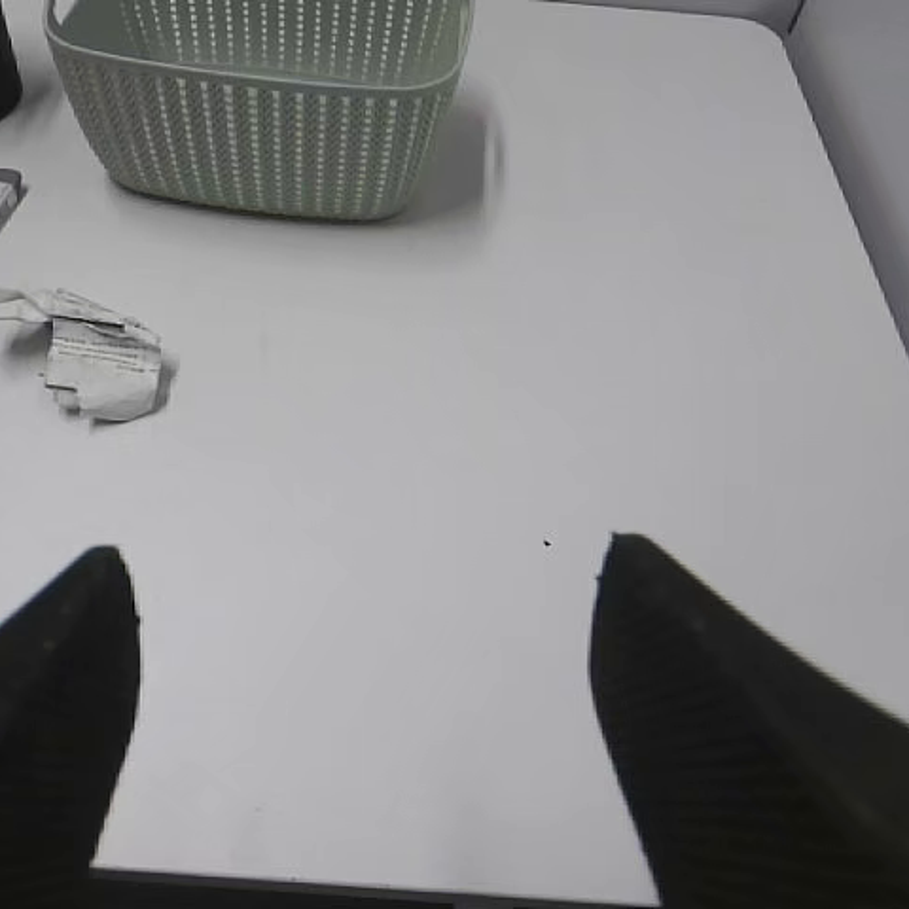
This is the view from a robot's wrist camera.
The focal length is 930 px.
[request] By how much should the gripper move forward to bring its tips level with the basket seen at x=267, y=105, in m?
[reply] About 0.357 meters along the axis.
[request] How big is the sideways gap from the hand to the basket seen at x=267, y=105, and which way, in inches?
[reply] 1.6 inches to the left.
